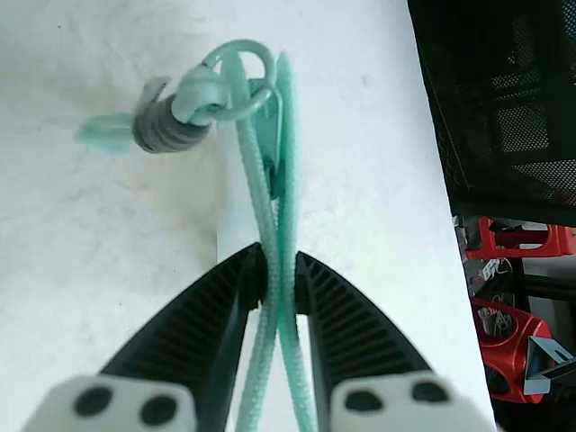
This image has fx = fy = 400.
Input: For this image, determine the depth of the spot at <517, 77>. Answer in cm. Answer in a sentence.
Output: I'd say 49.7 cm.
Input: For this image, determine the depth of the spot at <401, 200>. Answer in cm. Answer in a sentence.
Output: I'd say 45.5 cm.
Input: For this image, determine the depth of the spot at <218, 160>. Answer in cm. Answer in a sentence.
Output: I'd say 30.7 cm.
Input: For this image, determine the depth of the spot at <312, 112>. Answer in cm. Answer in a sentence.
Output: I'd say 37.5 cm.
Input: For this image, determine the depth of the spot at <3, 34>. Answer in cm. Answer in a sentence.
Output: I'd say 22.5 cm.
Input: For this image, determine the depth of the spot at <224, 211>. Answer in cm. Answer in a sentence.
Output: I'd say 31.0 cm.
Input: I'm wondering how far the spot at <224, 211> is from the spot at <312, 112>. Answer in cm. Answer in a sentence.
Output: It comes to 13.4 cm.
